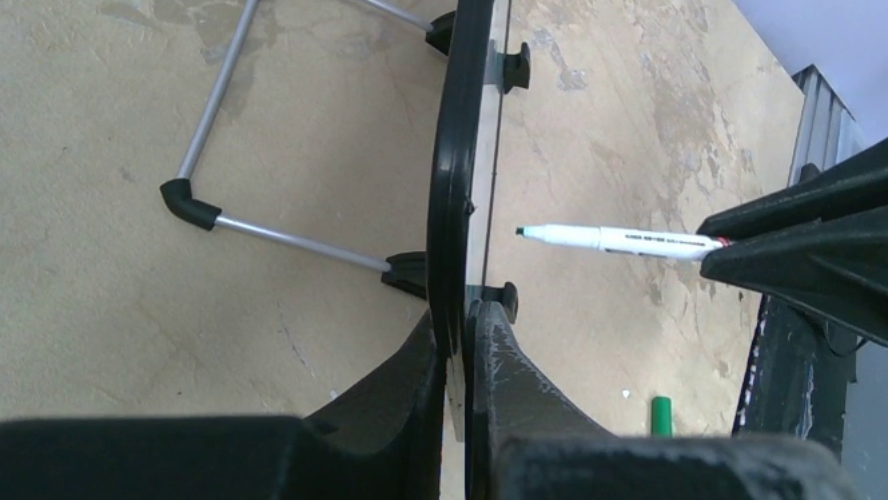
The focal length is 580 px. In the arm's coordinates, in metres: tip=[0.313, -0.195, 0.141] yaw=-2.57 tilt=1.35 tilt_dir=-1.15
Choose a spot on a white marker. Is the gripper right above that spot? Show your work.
White marker: pixel (610, 239)
Going straight down, the gripper lands at: (314, 395)
Error right in the picture ≈ 0.070 m
Error up in the picture ≈ 0.046 m
Picture right, in the arm's axes = (cos(yaw), sin(yaw)) = (cos(-2.57), sin(-2.57)) = (-0.841, -0.541)
Picture up, in the arm's axes = (-sin(yaw), cos(yaw)) = (0.541, -0.841)
Move = error right · picture right + error up · picture up = 0.070 · (-0.841, -0.541) + 0.046 · (0.541, -0.841) = (-0.034, -0.077) m
Target = tip + move = (0.313, -0.195) + (-0.034, -0.077) = (0.279, -0.272) m
Length of the move = √((-0.034)² + (-0.077)²) = 0.084 m
Lined up (within 0.02 m)? 0.084 ≥ 0.02, so no
